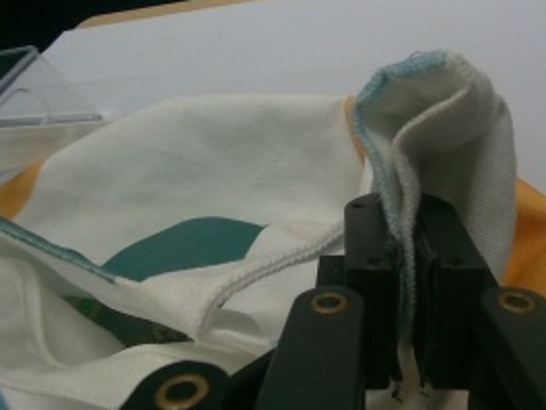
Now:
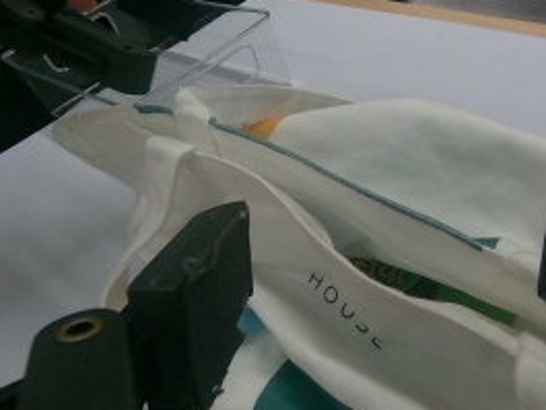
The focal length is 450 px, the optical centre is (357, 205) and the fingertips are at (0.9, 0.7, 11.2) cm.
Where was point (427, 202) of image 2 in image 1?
[219, 202]
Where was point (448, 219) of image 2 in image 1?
[240, 216]
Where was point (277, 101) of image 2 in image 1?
[47, 141]
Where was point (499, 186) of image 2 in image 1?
[281, 160]
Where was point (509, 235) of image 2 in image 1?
[305, 212]
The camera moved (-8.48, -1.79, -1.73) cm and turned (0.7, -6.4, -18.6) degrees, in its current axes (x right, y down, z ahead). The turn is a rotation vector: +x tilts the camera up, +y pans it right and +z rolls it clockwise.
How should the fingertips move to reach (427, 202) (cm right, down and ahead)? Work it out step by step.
Match in image 1: (219, 202)
Lens distortion: small
Without the rotation = (219, 202) rotated by (-0.7, 6.4, 18.6) degrees = (279, 173)
Shift in x = 279 - 427 = -148 px
Pixels from centre = 279 - 357 = -78 px
Depth = (focal length * move right - pixels from centre * move ahead) / shift = (450 * (-8.48) - (-78) * (-1.73)) / (-148) = (-3816 - 134.94) / (-148) = -3950.94 / (-148) = 26.7 cm
Right of the camera = (x - centre x) * depth / focal length = (427 - 357) * 26.7 / 450 = 4.2 cm
Down from the camera = (y - centre y) * depth / focal length = (202 - 205) * 26.7 / 450 = -0.2 cm
Offset = (right, down, depth) - fingertips = (4.2, -0.2, 26.7) - (0.9, 0.7, 11.2) = (3.3, -0.9, 15.5) cm
Between the fingers? no
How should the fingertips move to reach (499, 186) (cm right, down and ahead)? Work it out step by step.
Match in image 1: (281, 160)
Lens distortion: small
Without the rotation = (281, 160) rotated by (-0.7, 6.4, 18.6) degrees = (348, 152)
Shift in x = 348 - 499 = -151 px
Pixels from centre = 348 - 357 = -9 px
Depth = (focal length * move right - pixels from centre * move ahead) / shift = (450 * (-8.48) - (-9) * (-1.73)) / (-151) = (-3816 - 15.57) / (-151) = -3831.57 / (-151) = 25.4 cm
Right of the camera = (x - centre x) * depth / focal length = (499 - 357) * 25.4 / 450 = 8.0 cm
Down from the camera = (y - centre y) * depth / focal length = (186 - 205) * 25.4 / 450 = -1.1 cm
Offset = (right, down, depth) - fingertips = (8.0, -1.1, 25.4) - (0.9, 0.7, 11.2) = (7.1, -1.8, 14.2) cm
Between the fingers? no
